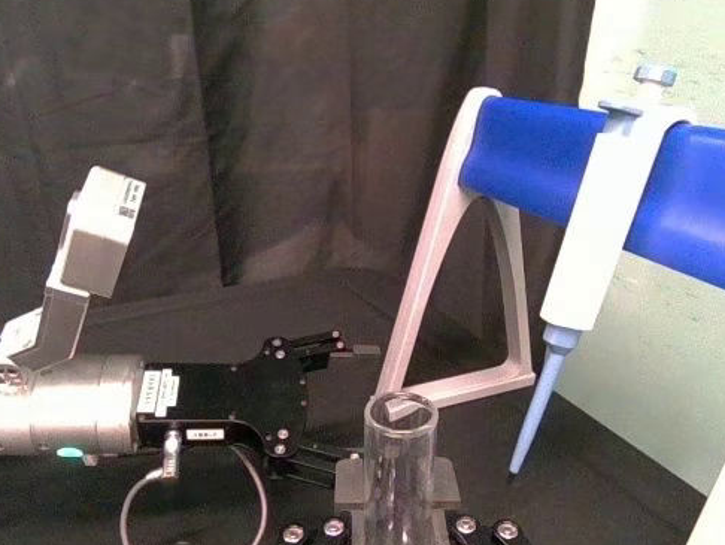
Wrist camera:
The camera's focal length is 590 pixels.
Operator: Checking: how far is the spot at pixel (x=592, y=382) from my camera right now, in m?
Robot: 0.914
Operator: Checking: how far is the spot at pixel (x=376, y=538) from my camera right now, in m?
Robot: 0.140
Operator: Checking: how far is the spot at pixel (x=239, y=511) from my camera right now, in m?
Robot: 0.410
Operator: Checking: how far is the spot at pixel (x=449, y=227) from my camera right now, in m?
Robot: 0.474
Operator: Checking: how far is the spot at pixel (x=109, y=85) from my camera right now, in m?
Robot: 0.641
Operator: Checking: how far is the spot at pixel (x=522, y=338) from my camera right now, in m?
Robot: 0.556
